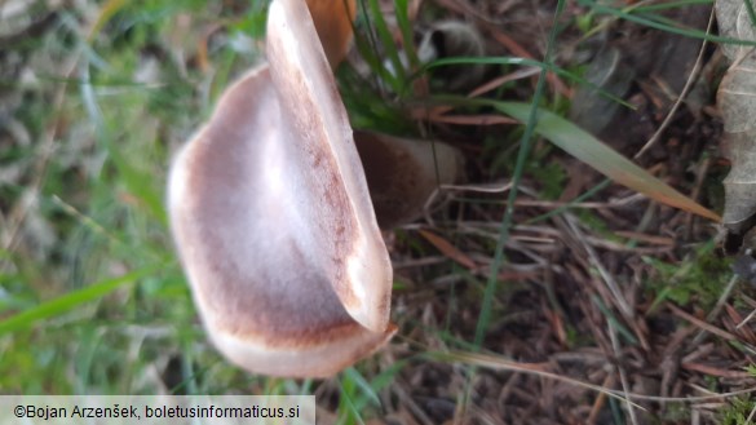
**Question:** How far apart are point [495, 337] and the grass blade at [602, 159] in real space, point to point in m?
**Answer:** That's roughly 0.074 m.

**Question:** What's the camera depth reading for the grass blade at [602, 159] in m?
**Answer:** Its depth is about 0.239 m.

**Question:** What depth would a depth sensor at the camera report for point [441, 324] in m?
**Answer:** It's roughly 0.300 m from the lens.

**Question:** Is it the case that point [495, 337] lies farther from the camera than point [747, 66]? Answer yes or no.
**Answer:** yes

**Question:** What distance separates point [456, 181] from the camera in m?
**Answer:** It's 0.293 m away.

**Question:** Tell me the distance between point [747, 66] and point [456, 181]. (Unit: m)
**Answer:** It comes to 0.099 m.

